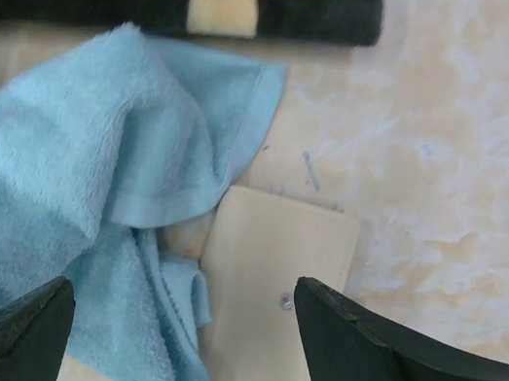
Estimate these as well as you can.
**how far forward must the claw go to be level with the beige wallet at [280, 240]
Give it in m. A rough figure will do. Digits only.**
0.05

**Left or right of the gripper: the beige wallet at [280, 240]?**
right

